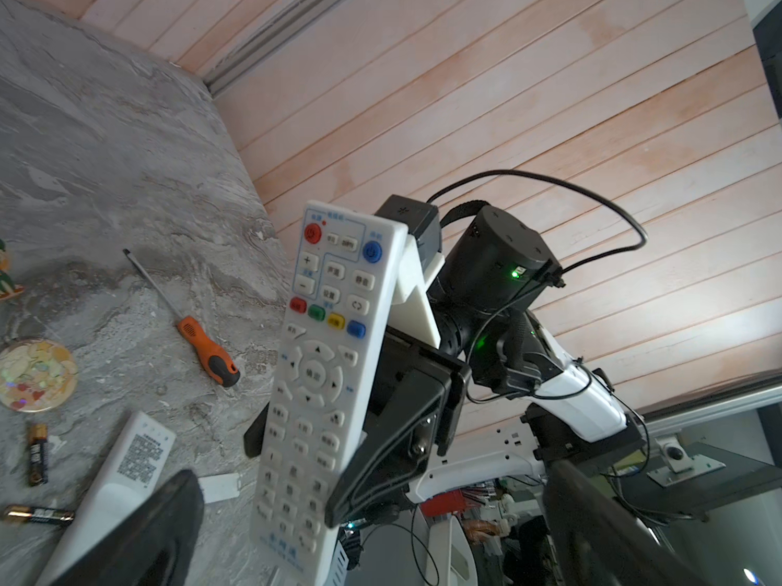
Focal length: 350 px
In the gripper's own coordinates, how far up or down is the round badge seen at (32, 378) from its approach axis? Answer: Down: 10 cm.
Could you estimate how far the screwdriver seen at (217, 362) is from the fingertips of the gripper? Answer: Around 40 cm.
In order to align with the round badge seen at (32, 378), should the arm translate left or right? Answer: Left.
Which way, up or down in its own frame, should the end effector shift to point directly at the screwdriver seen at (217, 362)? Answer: Down.
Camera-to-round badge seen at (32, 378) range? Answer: Around 28 cm.
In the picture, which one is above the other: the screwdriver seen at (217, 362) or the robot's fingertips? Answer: The screwdriver seen at (217, 362).
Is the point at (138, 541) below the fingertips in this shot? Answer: Yes.
